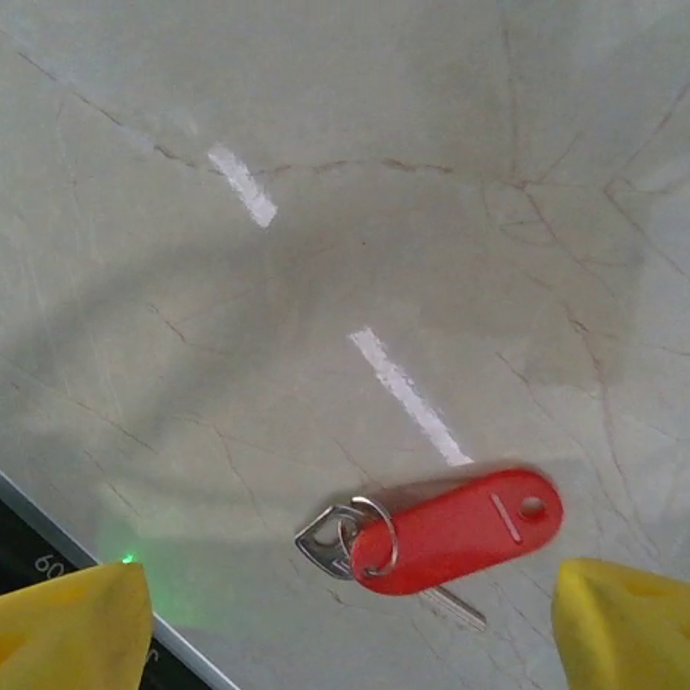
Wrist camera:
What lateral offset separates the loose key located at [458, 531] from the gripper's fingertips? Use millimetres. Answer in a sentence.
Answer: Measured left/right from the fingertips, the loose key located at [458, 531] sits 24 millimetres right.
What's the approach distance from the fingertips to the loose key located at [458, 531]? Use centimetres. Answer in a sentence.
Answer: Along the tool axis, the loose key located at [458, 531] sits beyond the tool tip by 3.3 centimetres.
